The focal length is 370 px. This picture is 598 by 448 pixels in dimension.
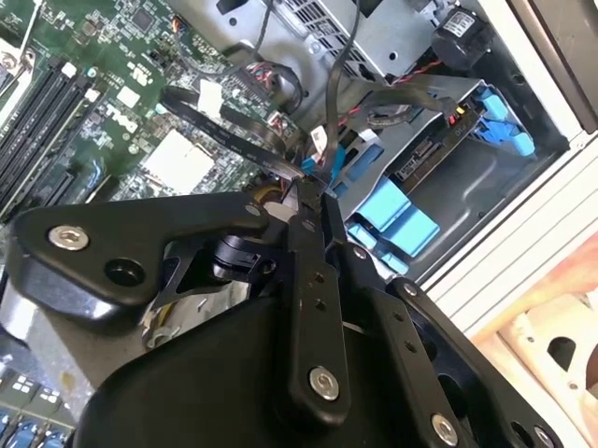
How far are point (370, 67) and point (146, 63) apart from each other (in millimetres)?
170

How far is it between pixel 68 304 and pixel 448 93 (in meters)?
0.216

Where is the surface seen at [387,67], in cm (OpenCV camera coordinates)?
(5.8, -10.2, 24.1)

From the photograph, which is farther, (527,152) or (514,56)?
(527,152)

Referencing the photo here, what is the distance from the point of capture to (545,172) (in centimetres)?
21.5

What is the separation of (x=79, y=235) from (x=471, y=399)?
0.311 feet

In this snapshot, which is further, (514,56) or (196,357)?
(514,56)

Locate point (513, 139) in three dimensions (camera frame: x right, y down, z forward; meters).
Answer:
(0.125, -0.049, 0.213)

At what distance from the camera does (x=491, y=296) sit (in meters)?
0.486

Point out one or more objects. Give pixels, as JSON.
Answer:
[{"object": "black disk wire", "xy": [222, 134]}]

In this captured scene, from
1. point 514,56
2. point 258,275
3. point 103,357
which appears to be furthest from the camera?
point 514,56

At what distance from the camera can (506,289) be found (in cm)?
48.6

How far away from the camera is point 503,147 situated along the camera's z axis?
0.826ft

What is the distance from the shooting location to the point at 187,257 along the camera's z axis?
9.6 cm

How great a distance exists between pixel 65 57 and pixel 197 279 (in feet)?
0.862

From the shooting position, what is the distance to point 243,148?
159 millimetres

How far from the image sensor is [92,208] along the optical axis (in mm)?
79

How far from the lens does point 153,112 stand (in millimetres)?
297
